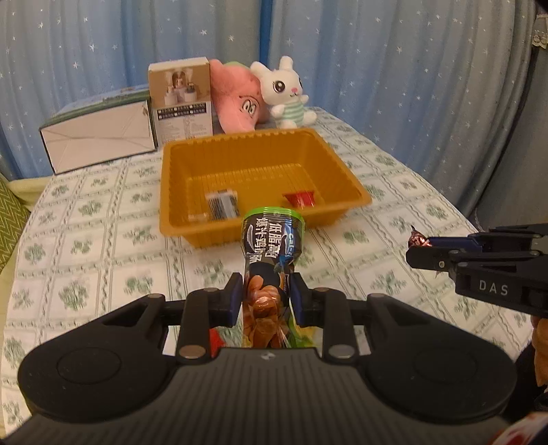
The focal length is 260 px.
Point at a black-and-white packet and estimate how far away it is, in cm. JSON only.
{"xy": [222, 204], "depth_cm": 35.4}
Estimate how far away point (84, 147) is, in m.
0.433
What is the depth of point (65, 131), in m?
0.392
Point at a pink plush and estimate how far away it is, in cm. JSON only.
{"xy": [236, 99], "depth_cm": 52.9}
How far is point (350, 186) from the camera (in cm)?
34.8
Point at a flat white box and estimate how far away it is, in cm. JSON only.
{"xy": [99, 136], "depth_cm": 43.5}
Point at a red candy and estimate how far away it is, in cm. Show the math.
Position in the image: (299, 198)
Opposite edges: (288, 202), (314, 198)
Span in pixels = √((314 - 288)² + (202 - 198)²) = 26 px
Physical span ≈ 3.9 cm
Distance = focal length · physical span / span in pixels = 260 · 3.9 / 26 = 39.0 cm
